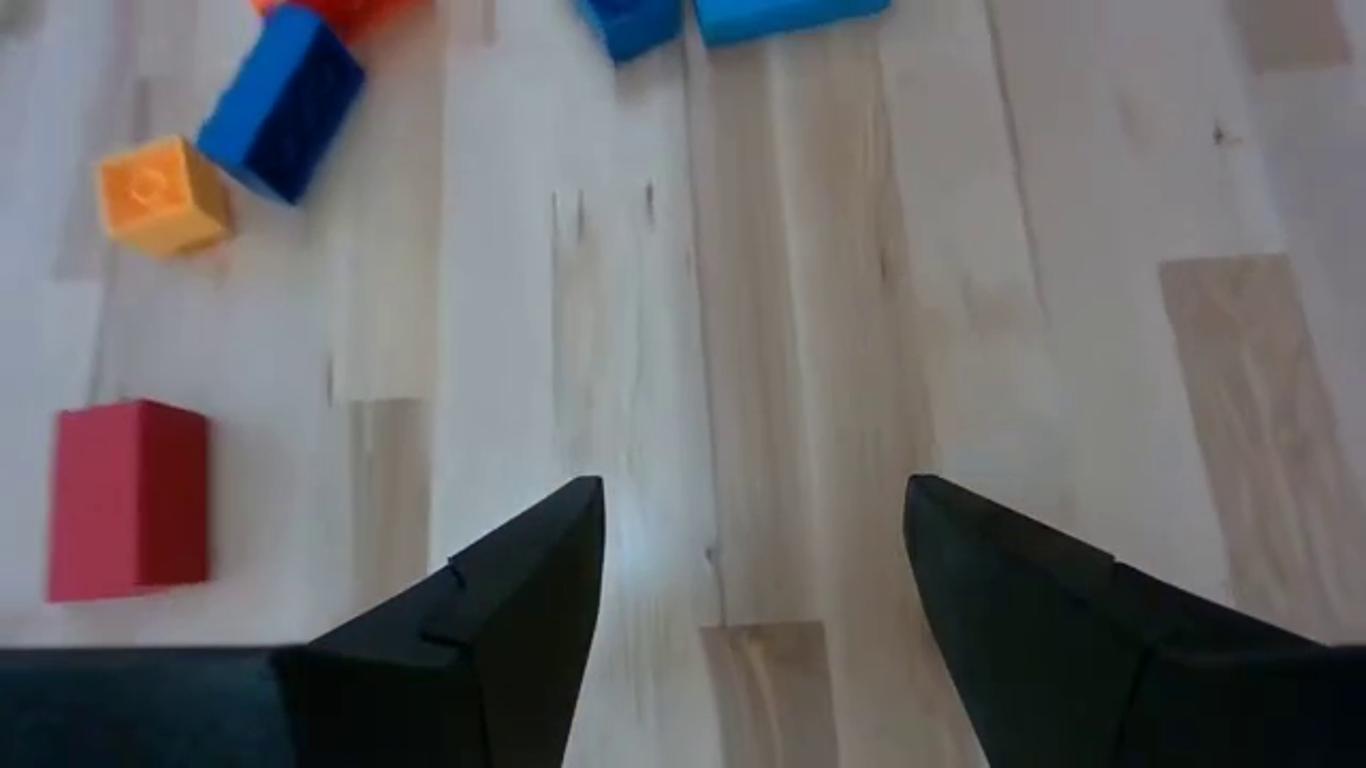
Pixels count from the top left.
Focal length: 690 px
Need depth of the red block from the camera. I need it in inches. No need to be exact.
Answer:
8
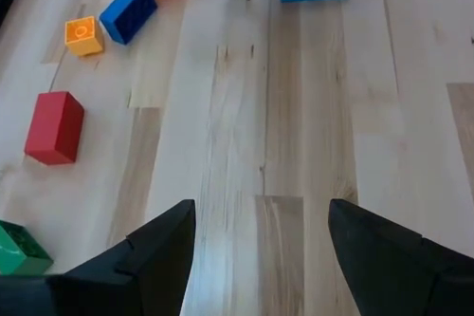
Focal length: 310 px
Need depth of the small orange block from the camera. I need it in inches. No need to be exact.
Answer:
13
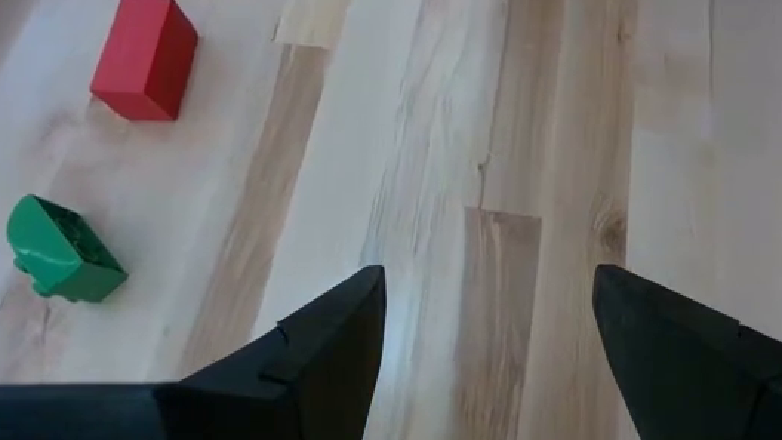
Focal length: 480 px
Need depth of the green block at <62, 249> from the camera. I need it in inches. No need to be exact.
Answer:
8
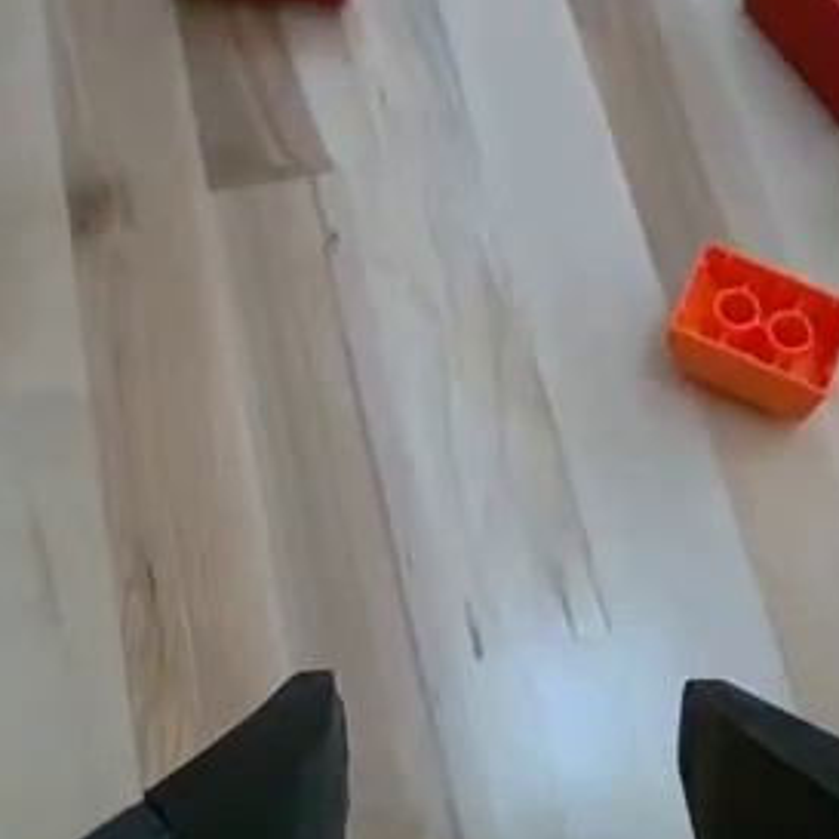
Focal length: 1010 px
Need depth of the orange square brick from the camera. I need it in inches. No need to be exact.
Answer:
11
